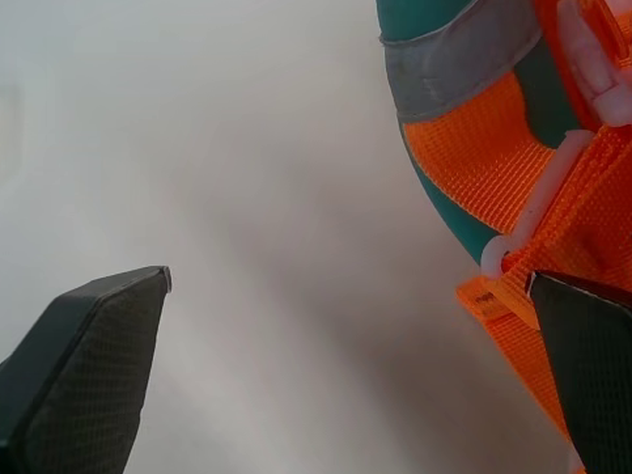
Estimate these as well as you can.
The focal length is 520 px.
Could you check if the surface at <100, 420> is closer to the camera than 1 inch? Yes or no? no
Depth of the surface at <572, 321> from the viewer, in inches? A rough figure will do. 3 inches
Please tell me the depth of the surface at <466, 203> as seen from the camera. Report lengths in inches. A rough figure will do. 4 inches
How far away from the viewer does the surface at <385, 444> sit, in inches? A rough figure will do. 6 inches
How far away does the surface at <596, 284> sit from the point where this was shot, in inches? A rough figure will do. 3 inches
Could you tell me how far apart the surface at <100, 420> and the surface at <572, 321> really are, in inches? A rough figure will do. 3 inches
How far back from the lens is the surface at <585, 123>, in inches? A rough figure will do. 4 inches
If I'm looking through this camera, how far away is the surface at <425, 157>, in inches? A rough figure will do. 4 inches
